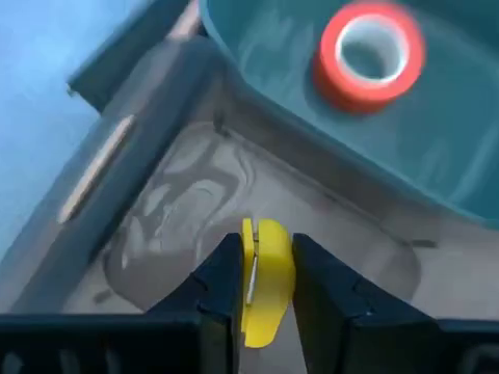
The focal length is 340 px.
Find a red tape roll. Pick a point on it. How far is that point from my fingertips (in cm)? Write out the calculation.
Where the fingertips would meet: at (264, 249), depth ≈ 11.0 cm
Red tape roll: at (376, 25), depth ≈ 20.0 cm
Forward = object depth - fingertip depth = 20.0 - 11.0 = 9.0 cm
Right of the fingertips ≈ 7.6 cm
Down from the fingertips ≈ -11.8 cm
Total distance = sqrt(forward^2 + right^2 + down^2) = sqrt(9.0^2 + 7.6^2 + (-11.8)^2) = 16.7 cm
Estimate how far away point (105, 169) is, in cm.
16.4
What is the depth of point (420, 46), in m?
0.196
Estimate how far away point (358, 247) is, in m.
0.206
